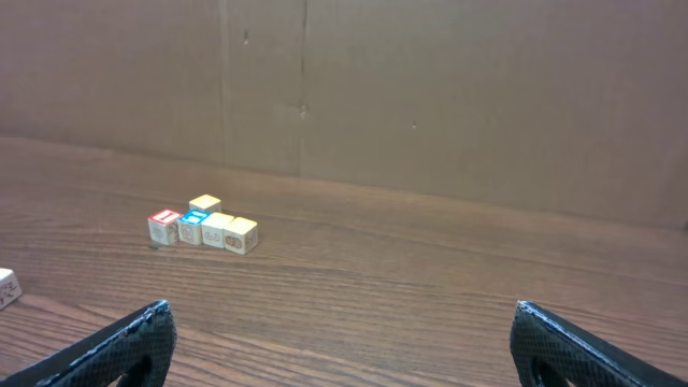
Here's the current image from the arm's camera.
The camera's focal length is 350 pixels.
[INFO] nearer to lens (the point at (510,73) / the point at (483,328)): The point at (483,328).
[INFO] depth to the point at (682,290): 42.7cm.
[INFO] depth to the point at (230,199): 54.5cm.
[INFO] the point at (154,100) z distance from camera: 64.6cm.
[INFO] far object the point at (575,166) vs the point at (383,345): The point at (575,166).
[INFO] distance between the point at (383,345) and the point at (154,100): 59.5cm.
